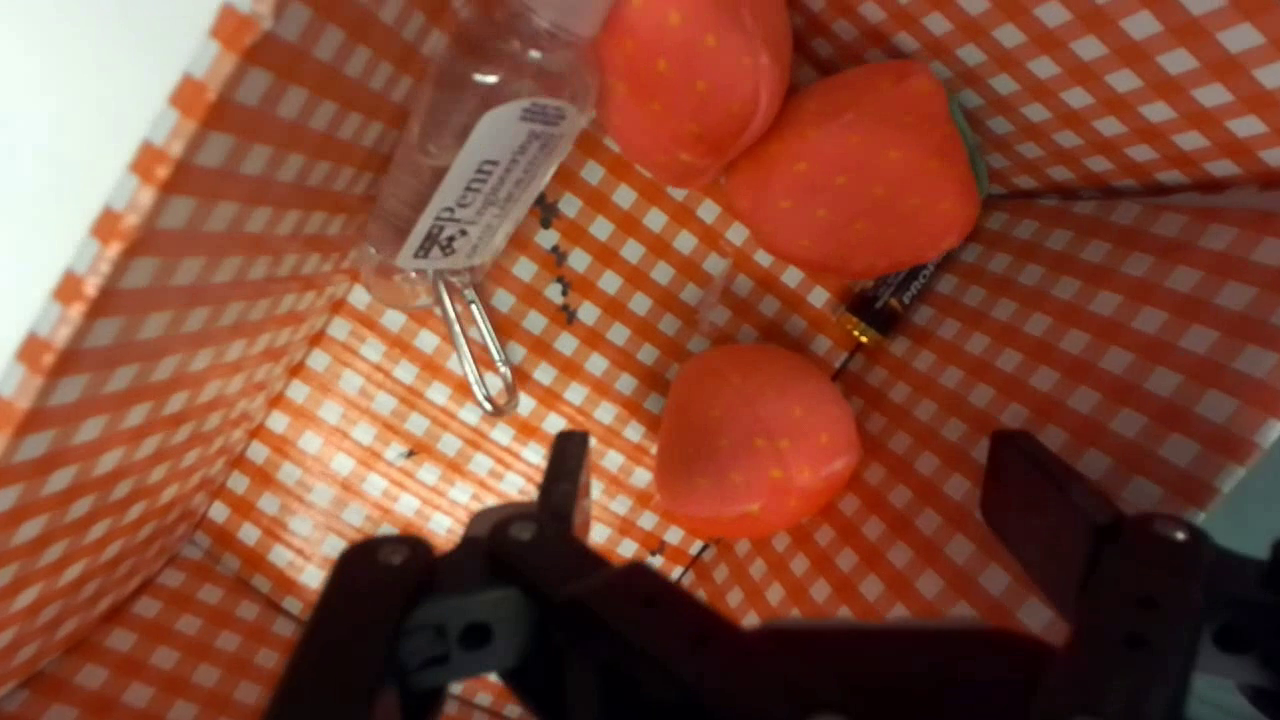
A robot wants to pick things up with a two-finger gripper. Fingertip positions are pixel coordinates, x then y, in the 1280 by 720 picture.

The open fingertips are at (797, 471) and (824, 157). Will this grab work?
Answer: No

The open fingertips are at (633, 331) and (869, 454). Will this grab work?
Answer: No

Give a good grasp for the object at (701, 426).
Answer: [[624, 508], [854, 347]]

